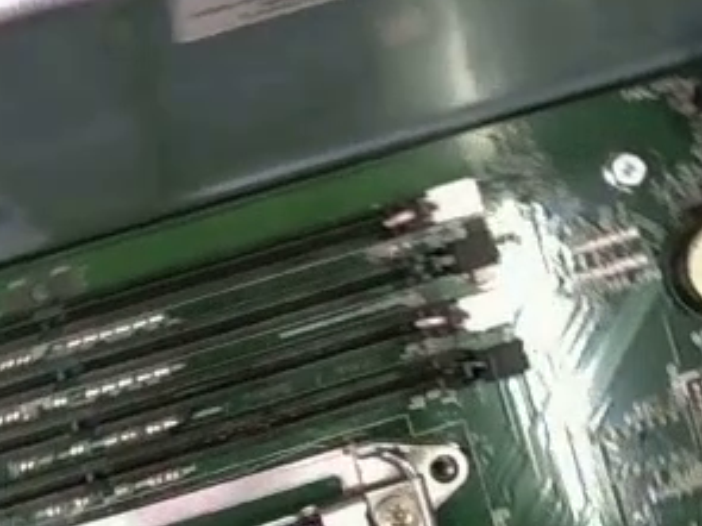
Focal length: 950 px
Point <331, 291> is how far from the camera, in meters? Point <331, 291> sits about 0.187 m away.
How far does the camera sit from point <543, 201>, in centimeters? Looks like 19.9 cm.
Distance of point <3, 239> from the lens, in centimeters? Point <3, 239> sits about 16.3 cm away.
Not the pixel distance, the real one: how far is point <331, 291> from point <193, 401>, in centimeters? The distance is about 3.4 cm.
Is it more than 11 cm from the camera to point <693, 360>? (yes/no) yes
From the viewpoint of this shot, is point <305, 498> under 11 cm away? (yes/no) no
